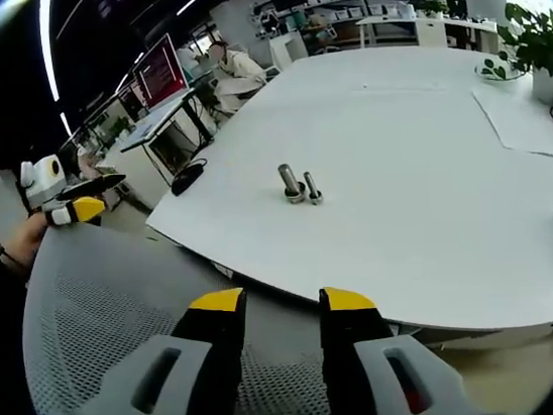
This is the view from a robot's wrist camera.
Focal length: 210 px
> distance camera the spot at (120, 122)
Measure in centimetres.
327.1 centimetres.
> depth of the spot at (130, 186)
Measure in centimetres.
190.8 centimetres.
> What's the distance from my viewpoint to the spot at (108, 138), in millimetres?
3286 millimetres.
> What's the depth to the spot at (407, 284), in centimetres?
20.4 centimetres.
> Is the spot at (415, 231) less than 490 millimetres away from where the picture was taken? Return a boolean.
True
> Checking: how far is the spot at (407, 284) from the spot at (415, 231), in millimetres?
73 millimetres.
